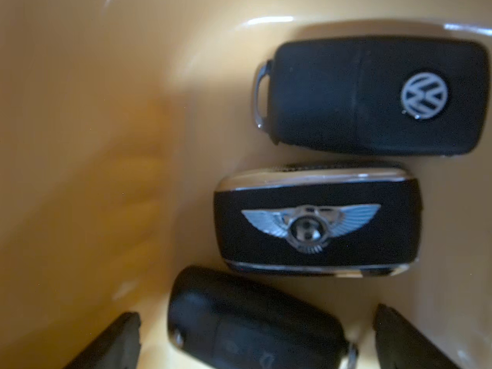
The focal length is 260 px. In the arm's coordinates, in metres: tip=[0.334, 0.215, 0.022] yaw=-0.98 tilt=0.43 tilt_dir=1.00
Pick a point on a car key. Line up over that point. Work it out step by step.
Car key: pixel (255, 342)
Spot straight below the gripper: (253, 324)
Offset right in the image ≈ 0.002 m
Offset up in the image ≈ -0.003 m
Image right, in the arm's axes = (cos(yaw), sin(yaw)) = (cos(-0.98), sin(-0.98)) = (0.557, -0.830)
Image up, in the arm's axes = (-sin(yaw), cos(yaw)) = (0.830, 0.557)
Move = offset right × image right + offset up × image up = 0.002 × (0.557, -0.830) + (-0.003) × (0.830, 0.557) = (-0.001, -0.003) m
New position = tip + move = (0.334, 0.215) + (-0.001, -0.003) = (0.333, 0.212) m
Length of the move = √((-0.001)² + (-0.003)²) = 0.003 m
Lined up already (within 0.02 m)? 0.003 < 0.02, so yes
